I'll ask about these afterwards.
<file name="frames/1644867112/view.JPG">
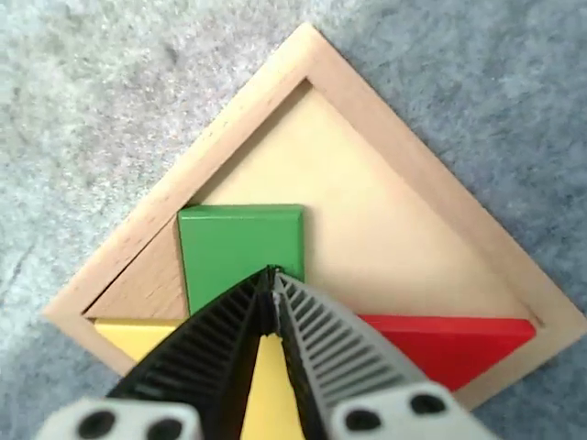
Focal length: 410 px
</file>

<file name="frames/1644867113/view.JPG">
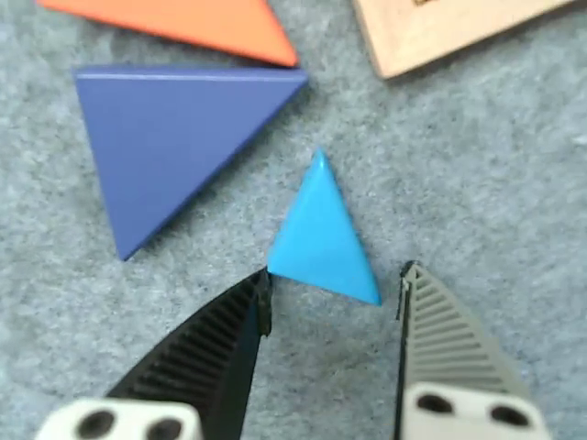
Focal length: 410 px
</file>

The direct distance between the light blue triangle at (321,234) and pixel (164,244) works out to 0.043 meters.
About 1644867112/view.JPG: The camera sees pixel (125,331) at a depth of 0.132 meters.
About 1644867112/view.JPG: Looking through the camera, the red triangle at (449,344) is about 0.127 meters away.
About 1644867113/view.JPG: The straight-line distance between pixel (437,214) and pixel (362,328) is 0.044 meters.
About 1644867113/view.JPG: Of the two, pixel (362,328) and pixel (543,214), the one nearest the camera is pixel (543,214).
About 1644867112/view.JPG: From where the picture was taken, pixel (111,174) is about 0.126 meters away.
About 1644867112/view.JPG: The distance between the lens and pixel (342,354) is 0.089 meters.
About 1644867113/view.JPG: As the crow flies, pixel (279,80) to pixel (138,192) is 0.041 meters.
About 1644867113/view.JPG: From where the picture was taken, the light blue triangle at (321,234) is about 0.105 meters away.
